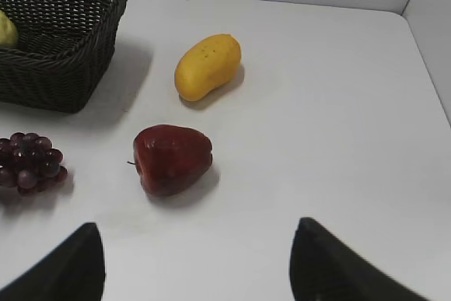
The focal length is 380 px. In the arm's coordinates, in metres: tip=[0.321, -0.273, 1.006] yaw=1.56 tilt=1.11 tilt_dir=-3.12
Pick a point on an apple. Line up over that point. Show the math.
Apple: pixel (172, 159)
Going straight down, the gripper lands: below the picture
Offset right in the picture ~ -0.034 m
Offset up in the picture ~ 0.192 m
Picture right, in the arm's axes = (cos(yaw), sin(yaw)) = (cos(1.56), sin(1.56)) = (0.011, 1.000)
Picture up, in the arm's axes = (-sin(yaw), cos(yaw)) = (-1.000, 0.011)
Move = offset right * picture right + offset up * picture up = -0.034 * (0.011, 1.000) + 0.192 * (-1.000, 0.011) = (-0.192, -0.032) m
Goal = tip + move = (0.321, -0.273) + (-0.192, -0.032) = (0.129, -0.305) m
Length of the move = sqrt((-0.192)**2 + (-0.032)**2) = 0.195 m
Lined up already (within 0.02 m)? 0.195 >= 0.02, so no
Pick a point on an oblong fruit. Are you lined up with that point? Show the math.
Oblong fruit: pixel (208, 65)
Going straight down, the gripper lands: below the picture
Offset right in the picture ~ 0.005 m
Offset up in the picture ~ 0.366 m
Picture right, in the arm's axes = (cos(yaw), sin(yaw)) = (cos(1.56), sin(1.56)) = (0.011, 1.000)
Picture up, in the arm's axes = (-sin(yaw), cos(yaw)) = (-1.000, 0.011)
Move = offset right * picture right + offset up * picture up = 0.005 * (0.011, 1.000) + 0.366 * (-1.000, 0.011) = (-0.366, 0.009) m
Goal = tip + move = (0.321, -0.273) + (-0.366, 0.009) = (-0.045, -0.264) m
Length of the move = sqrt((-0.366)**2 + 0.009**2) = 0.366 m
Lined up (within 0.02 m)? 0.366 >= 0.02, so no
